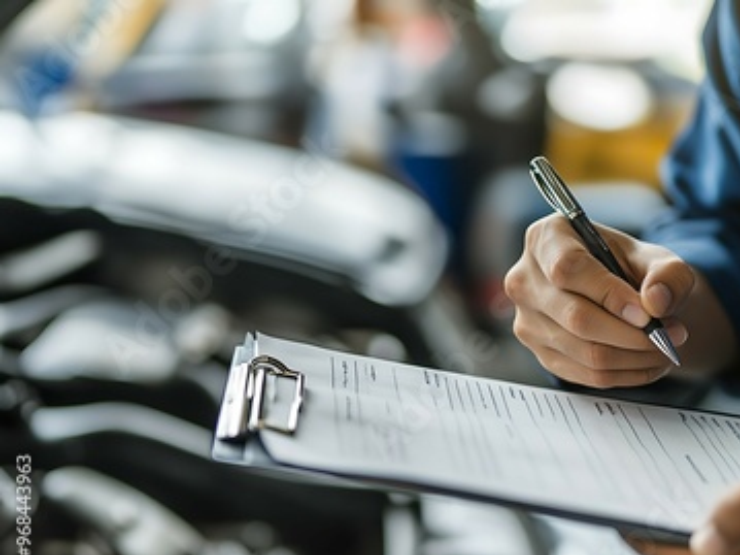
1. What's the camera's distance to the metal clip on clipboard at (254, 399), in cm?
Approximately 83.3 centimeters
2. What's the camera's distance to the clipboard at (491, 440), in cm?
Approximately 85.2 centimeters
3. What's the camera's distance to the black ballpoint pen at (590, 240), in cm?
Approximately 98.4 centimeters
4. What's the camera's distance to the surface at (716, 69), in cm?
Approximately 111.5 centimeters
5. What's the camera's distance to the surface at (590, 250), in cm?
Approximately 98.2 centimeters
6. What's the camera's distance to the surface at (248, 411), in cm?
Approximately 82.1 centimeters
